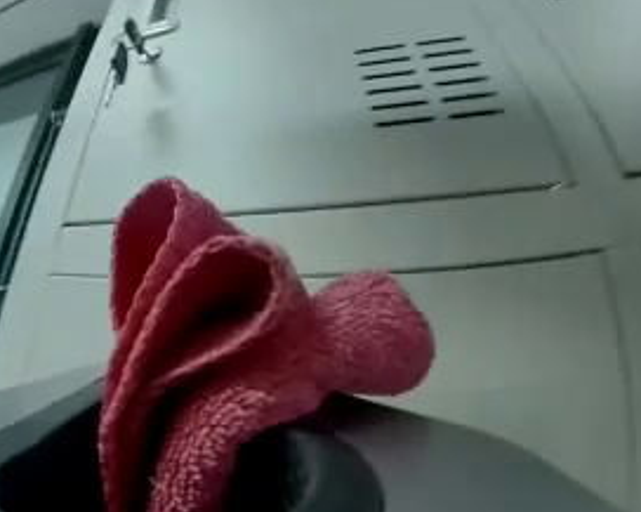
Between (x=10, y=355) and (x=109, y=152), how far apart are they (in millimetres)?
133

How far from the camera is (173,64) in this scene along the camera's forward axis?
0.203 meters

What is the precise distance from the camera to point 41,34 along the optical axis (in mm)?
1351

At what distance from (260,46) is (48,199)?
0.170 m

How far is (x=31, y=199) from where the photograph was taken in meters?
1.016

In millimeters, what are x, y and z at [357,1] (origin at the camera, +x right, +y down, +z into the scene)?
(37, -164, 212)

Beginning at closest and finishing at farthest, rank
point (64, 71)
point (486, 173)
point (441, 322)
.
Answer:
point (441, 322), point (486, 173), point (64, 71)

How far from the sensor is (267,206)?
0.162 metres

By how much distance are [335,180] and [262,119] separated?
54 millimetres

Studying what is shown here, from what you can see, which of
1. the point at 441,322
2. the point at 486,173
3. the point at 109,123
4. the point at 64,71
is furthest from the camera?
the point at 64,71

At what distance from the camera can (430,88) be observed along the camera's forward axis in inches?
7.13

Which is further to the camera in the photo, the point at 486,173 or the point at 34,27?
the point at 34,27

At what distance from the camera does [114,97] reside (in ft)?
0.644

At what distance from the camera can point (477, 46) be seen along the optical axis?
191 mm

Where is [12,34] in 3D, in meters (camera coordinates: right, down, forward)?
(-1.744, -1.338, 1.290)

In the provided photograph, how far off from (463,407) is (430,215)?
7.3 centimetres

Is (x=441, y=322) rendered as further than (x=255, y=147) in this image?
No

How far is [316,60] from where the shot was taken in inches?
7.63

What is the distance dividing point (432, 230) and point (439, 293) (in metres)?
0.026

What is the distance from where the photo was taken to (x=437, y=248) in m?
0.152

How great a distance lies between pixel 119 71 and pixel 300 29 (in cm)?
12.0

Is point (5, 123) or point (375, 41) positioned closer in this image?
point (375, 41)

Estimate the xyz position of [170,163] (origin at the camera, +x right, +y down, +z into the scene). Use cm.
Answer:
(-7.8, -4.9, 17.3)
